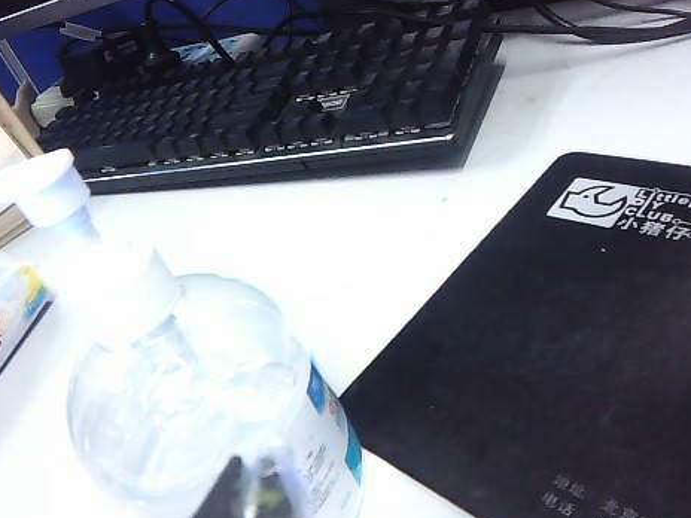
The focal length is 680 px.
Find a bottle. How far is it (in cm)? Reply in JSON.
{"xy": [194, 377], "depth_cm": 20.4}
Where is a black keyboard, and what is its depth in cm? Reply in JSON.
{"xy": [376, 94], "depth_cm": 42.8}
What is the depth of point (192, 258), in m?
0.437
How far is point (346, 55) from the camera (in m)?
0.488
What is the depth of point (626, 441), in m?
0.235
